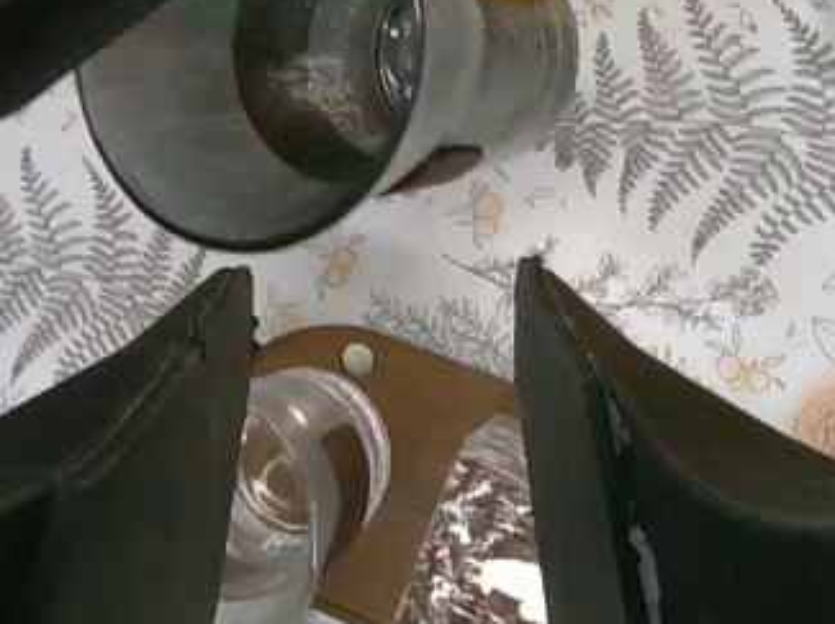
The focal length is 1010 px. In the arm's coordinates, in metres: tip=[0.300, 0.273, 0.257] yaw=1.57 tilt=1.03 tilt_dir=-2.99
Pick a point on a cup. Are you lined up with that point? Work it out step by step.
Cup: at (386, 47)
Going straight down, the gripper lands at: (557, 300)
Offset right in the picture ~ -0.025 m
Offset up in the picture ~ 0.062 m
Picture right, in the arm's axes = (cos(yaw), sin(yaw)) = (cos(1.57), sin(1.57)) = (0.001, 1.000)
Picture up, in the arm's axes = (-sin(yaw), cos(yaw)) = (-1.000, 0.001)
Move = offset right * picture right + offset up * picture up = -0.025 * (0.001, 1.000) + 0.062 * (-1.000, 0.001) = (-0.062, -0.025) m
Target = tip + move = (0.300, 0.273) + (-0.062, -0.025) = (0.238, 0.248) m
Distance to move = sqrt((-0.062)**2 + (-0.025)**2) = 0.067 m
Lined up (within 0.02 m)? 0.067 >= 0.02, so no
